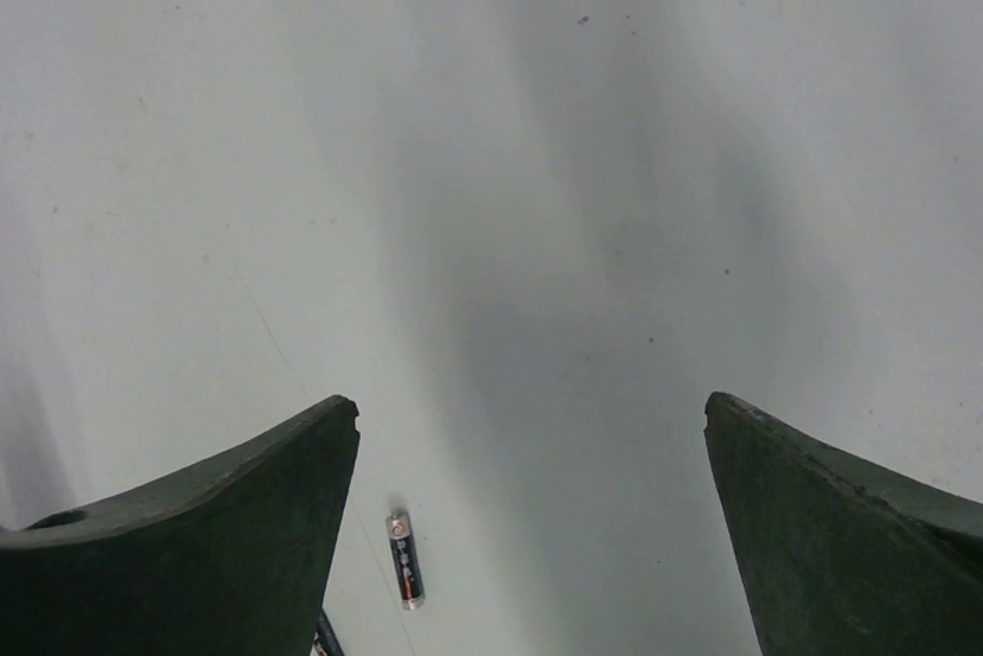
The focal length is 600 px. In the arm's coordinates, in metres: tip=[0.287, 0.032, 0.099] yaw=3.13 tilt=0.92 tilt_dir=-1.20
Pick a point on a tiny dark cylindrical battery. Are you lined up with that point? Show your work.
Tiny dark cylindrical battery: pixel (403, 543)
Going straight down, the gripper lands at: (631, 370)
Error right in the picture ≈ -0.106 m
Error up in the picture ≈ -0.084 m
Picture right, in the arm's axes = (cos(yaw), sin(yaw)) = (cos(3.13), sin(3.13)) = (-1.000, 0.012)
Picture up, in the arm's axes = (-sin(yaw), cos(yaw)) = (-0.012, -1.000)
Move = error right * picture right + error up * picture up = -0.106 * (-1.000, 0.012) + (-0.084) * (-0.012, -1.000) = (0.107, 0.083) m
New position = tip + move = (0.287, 0.032) + (0.107, 0.083) = (0.394, 0.115) m
Distance to move = sqrt(0.107^2 + 0.083^2) = 0.135 m
Lined up (within 0.02 m)? 0.135 >= 0.02, so no
